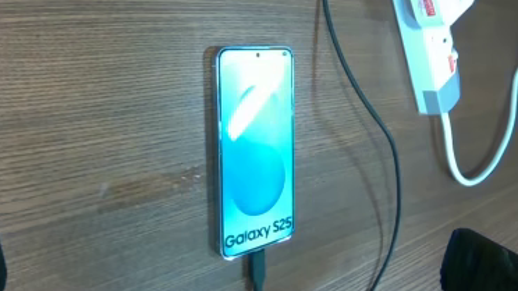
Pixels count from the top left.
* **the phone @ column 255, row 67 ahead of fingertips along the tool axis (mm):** 224
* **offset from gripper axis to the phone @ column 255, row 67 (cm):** right: 2, down: 5
